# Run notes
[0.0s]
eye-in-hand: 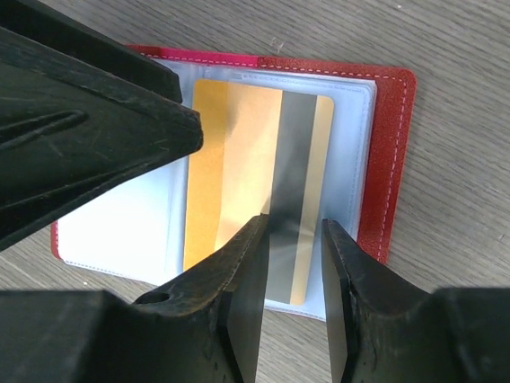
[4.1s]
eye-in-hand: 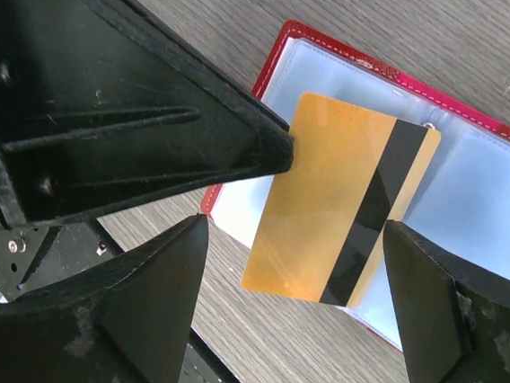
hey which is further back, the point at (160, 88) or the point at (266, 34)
The point at (266, 34)
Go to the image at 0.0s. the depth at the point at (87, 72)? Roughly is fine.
103 millimetres
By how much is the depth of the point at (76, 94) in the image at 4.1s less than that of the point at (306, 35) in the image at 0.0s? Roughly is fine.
36 millimetres
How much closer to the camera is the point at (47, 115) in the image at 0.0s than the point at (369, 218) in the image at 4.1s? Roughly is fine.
38 millimetres
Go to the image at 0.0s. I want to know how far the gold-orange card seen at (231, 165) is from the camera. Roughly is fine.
155 millimetres
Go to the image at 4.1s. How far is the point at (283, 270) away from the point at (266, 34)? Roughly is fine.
108 millimetres
